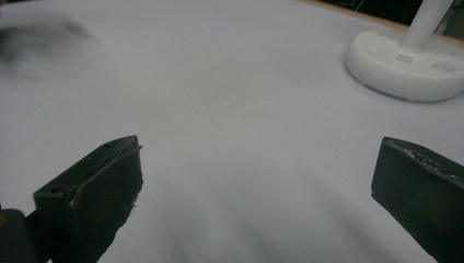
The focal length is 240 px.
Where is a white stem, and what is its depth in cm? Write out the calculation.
Location: (422, 35)
Endpoints: (415, 17), (434, 29)
Size in pixels = √((434 - 415)² + (29 - 17)²) = 22 px
Actual size ≈ 2.1 cm
Distance = focal length × actual size / size in pixels = 240 × 2.1 / 22 = 22.9 cm
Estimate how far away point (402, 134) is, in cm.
20.2
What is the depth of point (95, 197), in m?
0.06
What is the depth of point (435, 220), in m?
0.07
